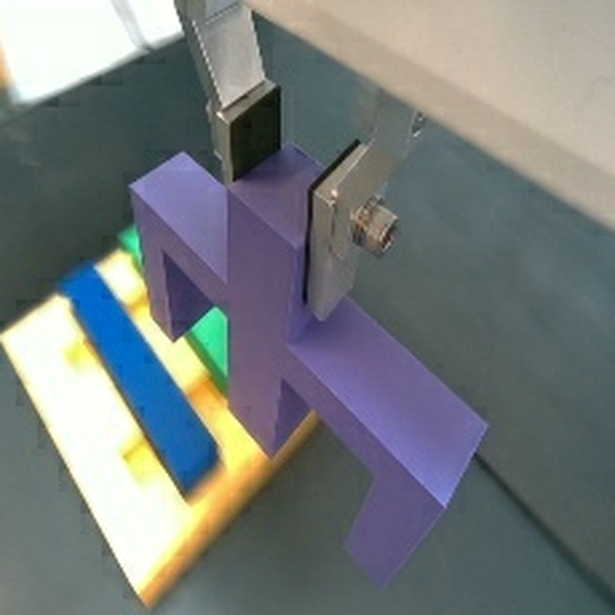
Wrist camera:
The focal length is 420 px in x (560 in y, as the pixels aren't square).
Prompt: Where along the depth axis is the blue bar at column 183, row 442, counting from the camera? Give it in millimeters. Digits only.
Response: 332

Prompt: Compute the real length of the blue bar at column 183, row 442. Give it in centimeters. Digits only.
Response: 19.6

